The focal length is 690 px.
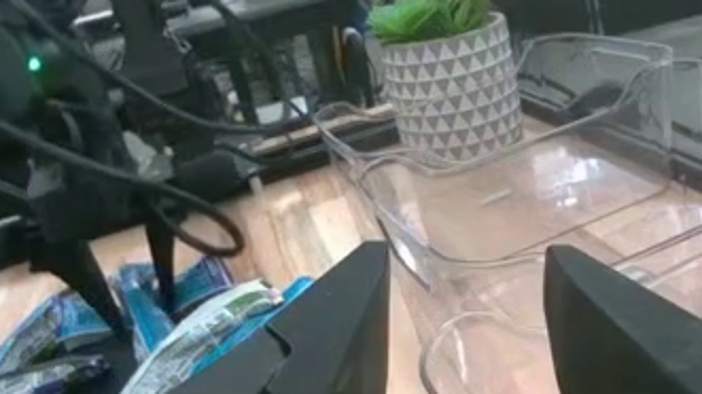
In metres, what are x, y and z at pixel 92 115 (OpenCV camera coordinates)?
(-0.163, -0.053, 0.449)

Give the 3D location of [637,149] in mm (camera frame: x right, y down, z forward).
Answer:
(245, -41, 572)

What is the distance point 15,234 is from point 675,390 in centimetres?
48.2

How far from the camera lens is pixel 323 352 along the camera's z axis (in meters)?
0.071

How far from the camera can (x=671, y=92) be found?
1.679 feet

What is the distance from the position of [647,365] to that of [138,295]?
18.93 inches

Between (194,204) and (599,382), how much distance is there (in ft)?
1.401

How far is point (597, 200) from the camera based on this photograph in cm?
53.3

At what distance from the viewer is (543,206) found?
54.3cm

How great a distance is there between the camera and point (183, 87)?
70.7 cm

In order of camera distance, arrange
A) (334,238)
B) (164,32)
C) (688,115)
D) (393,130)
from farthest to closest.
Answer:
(393,130)
(164,32)
(334,238)
(688,115)

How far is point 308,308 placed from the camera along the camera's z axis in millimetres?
82

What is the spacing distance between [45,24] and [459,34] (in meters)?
0.365

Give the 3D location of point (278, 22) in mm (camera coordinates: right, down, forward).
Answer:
(-127, -314, 1230)

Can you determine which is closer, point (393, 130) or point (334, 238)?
point (334, 238)

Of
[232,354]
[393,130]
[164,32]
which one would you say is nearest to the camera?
[232,354]

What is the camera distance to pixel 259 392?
63mm

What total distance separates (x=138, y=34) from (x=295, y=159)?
21.1cm

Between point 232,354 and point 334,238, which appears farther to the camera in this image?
point 334,238

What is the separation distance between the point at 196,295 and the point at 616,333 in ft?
1.535

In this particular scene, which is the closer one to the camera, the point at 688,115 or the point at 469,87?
the point at 688,115

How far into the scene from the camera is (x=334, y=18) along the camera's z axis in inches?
50.37

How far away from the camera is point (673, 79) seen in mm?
503
